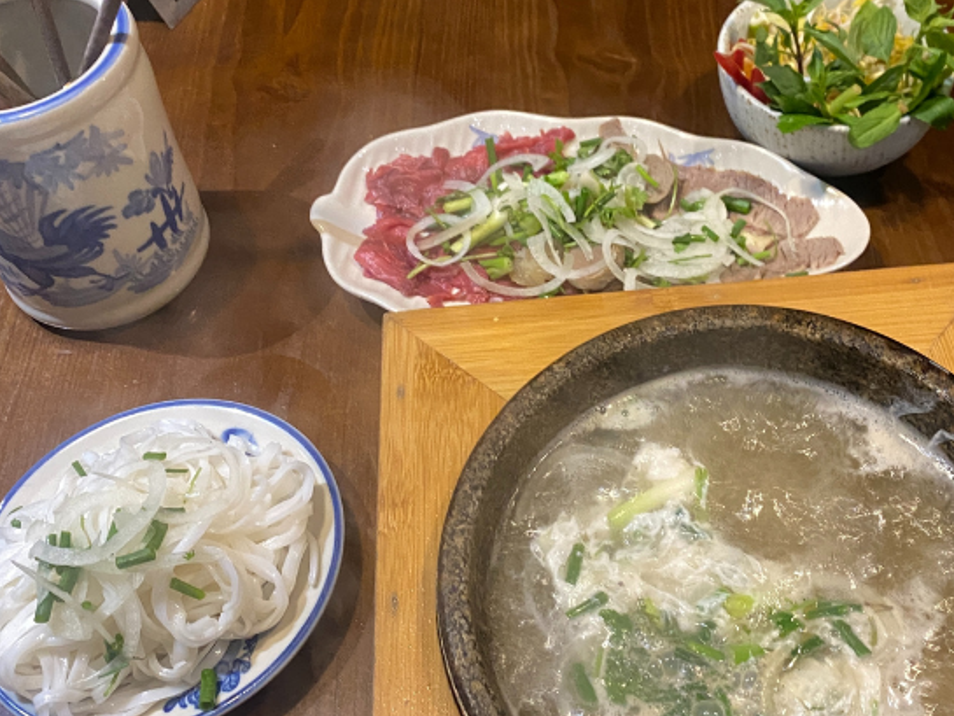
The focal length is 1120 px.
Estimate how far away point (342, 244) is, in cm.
49.7
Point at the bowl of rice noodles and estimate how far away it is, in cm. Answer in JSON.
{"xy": [758, 611], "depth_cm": 35.4}
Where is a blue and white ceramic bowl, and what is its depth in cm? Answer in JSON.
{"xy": [240, 652], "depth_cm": 39.0}
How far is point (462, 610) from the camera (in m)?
0.33
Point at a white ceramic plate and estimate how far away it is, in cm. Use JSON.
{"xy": [585, 126], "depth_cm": 53.3}
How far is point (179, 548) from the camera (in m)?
0.38
